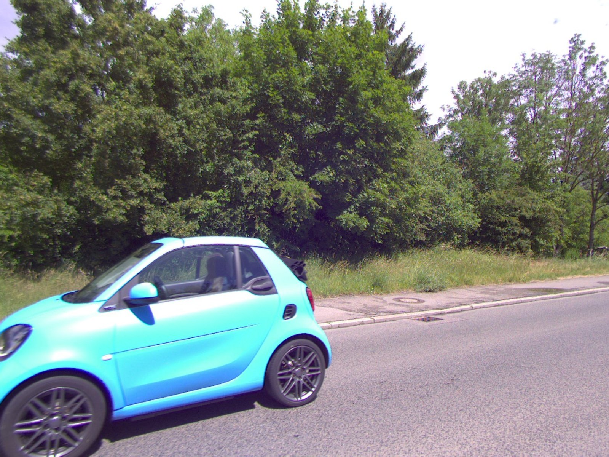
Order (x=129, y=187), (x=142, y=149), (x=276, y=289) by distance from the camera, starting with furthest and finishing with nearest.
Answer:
(x=142, y=149) → (x=129, y=187) → (x=276, y=289)

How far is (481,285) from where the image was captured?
1196 centimetres

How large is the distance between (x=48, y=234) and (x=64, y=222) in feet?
2.41

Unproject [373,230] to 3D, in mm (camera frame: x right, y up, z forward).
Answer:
(2893, -80, 15568)

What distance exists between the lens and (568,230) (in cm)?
4410

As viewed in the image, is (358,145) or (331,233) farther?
(331,233)

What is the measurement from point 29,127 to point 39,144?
1955mm

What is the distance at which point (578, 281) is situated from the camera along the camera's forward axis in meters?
13.2

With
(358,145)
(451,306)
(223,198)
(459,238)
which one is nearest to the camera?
(451,306)

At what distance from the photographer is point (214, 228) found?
42.6ft

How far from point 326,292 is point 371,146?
10155 millimetres

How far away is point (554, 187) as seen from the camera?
70.1 ft

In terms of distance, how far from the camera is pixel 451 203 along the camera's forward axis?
56.9 feet

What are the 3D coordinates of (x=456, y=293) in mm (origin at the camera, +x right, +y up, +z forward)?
(4190, -1710, 10337)

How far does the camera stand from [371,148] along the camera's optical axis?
12790 mm

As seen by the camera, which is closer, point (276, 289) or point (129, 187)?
point (276, 289)

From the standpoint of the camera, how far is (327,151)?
1338 centimetres

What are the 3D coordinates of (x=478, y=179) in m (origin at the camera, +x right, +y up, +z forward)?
(9.43, 2.56, 20.30)

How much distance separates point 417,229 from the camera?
1606 centimetres

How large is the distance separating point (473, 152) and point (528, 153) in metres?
6.38

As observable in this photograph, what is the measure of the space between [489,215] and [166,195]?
16.7 metres

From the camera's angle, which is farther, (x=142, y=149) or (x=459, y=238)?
(x=459, y=238)

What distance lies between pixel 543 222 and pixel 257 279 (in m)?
23.7
